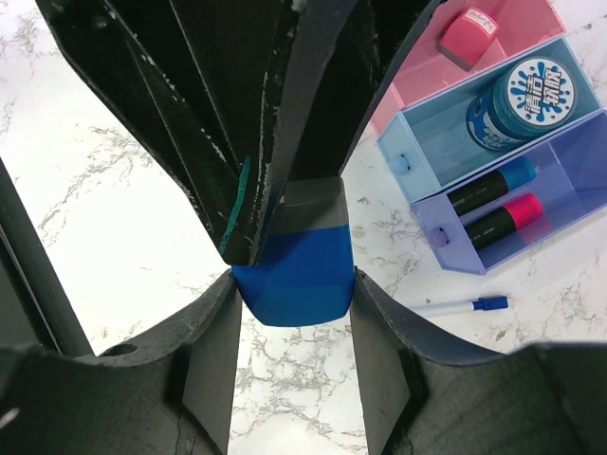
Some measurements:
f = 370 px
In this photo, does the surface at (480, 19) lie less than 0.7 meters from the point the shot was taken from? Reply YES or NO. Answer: YES
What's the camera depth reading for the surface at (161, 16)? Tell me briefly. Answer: Looks like 0.078 meters.
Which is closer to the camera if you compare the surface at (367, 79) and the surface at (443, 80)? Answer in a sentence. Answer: The closer one is the surface at (367, 79).
